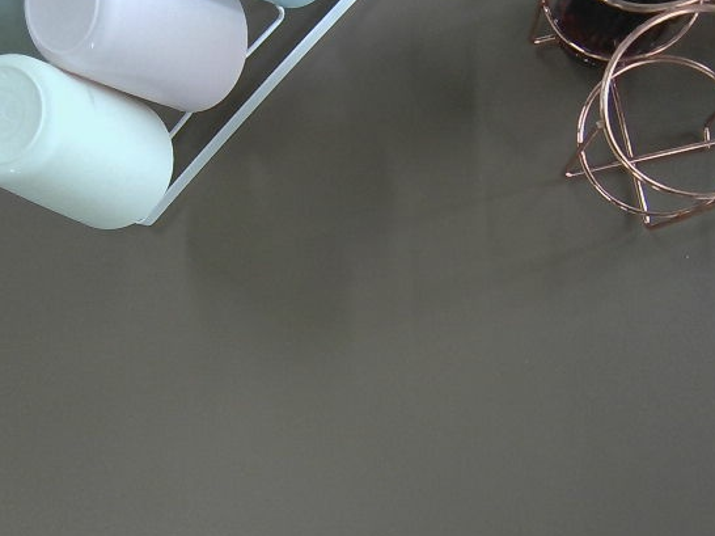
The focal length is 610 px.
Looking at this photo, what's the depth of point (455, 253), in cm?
~39.9 cm
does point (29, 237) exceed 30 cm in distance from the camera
Yes
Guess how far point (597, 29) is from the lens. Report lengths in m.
~0.337 m
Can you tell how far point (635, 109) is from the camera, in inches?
~15.1 in
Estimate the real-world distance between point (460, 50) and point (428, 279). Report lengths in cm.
~15.3 cm
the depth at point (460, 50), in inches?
~15.9 in
